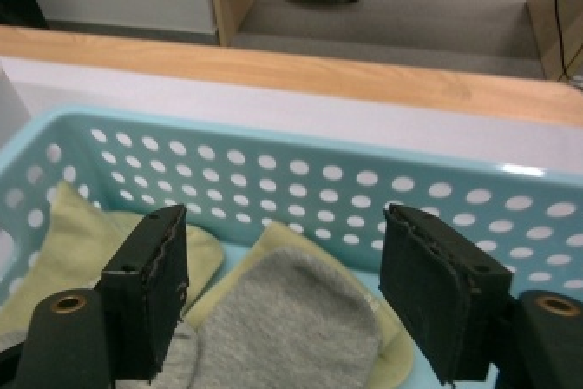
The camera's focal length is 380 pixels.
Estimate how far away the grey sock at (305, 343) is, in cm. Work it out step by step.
Real size: about 7.5 cm
Opposite edges: (203, 325), (375, 357)
Size in the image = sqrt((375 - 203)^2 + (357 - 325)^2) = 175 px
Depth = focal length * real size / size in the image = 380 * 7.5 / 175 = 16.3 cm
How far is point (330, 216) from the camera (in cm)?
18.9
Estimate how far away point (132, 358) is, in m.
0.072
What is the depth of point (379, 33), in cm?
144.1
